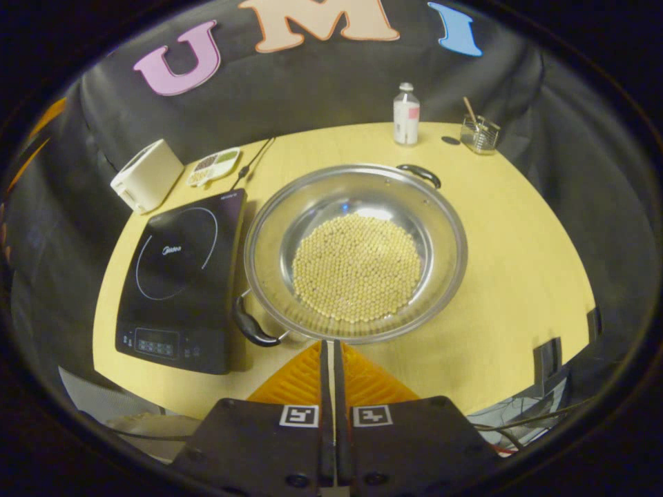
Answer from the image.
1. Please report the distance between the lens and pixel (205, 159). Give it in cm.
56.3 centimeters
2. What's the 3D distance pixel (169, 201) to the induction cooktop @ (180, 279) (cm)?
37.1 centimeters
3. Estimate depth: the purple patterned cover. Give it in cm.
can't see any purple patterned cover
4. How long would a straight line from the table @ (508, 235) to pixel (155, 204) be (cm)?
81.5 centimeters
5. The little bottle is less than 20 centimeters from camera, true? (Y/N)
N
6. Point to the pot.
(356, 252)
